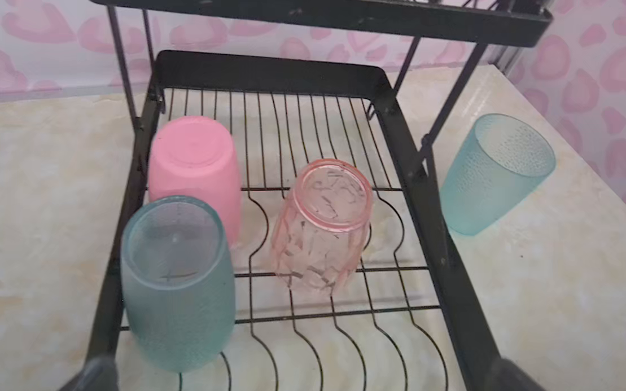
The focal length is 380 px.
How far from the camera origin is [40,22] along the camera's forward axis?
1.347 feet

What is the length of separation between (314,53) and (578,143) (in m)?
0.45

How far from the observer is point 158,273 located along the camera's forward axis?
0.21 metres

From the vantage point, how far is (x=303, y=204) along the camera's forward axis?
11.14 inches

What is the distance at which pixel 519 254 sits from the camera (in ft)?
1.45

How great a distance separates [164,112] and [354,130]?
24.3cm

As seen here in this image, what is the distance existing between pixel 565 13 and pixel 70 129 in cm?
73.9

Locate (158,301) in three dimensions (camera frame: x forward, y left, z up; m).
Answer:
(0.209, 0.085, -0.053)

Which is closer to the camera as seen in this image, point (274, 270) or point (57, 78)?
point (274, 270)

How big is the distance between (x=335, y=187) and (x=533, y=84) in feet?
1.86

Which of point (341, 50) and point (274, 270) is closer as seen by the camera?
point (274, 270)

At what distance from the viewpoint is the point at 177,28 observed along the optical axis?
47.1 cm

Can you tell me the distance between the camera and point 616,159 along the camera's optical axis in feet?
1.92

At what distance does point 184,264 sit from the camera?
0.699ft

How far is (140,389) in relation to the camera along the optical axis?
0.29 m

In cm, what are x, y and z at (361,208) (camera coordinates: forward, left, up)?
(29.2, -3.6, -0.8)

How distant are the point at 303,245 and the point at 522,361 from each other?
239 millimetres

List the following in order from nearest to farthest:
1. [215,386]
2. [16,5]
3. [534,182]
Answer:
[215,386]
[534,182]
[16,5]

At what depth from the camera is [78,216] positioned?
0.36 metres

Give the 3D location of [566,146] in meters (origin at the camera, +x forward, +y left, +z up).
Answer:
(0.574, -0.373, 0.069)

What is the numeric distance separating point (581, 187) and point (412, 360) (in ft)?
1.18

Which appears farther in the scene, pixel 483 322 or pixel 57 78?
pixel 57 78

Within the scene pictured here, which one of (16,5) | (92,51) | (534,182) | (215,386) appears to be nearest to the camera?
(215,386)
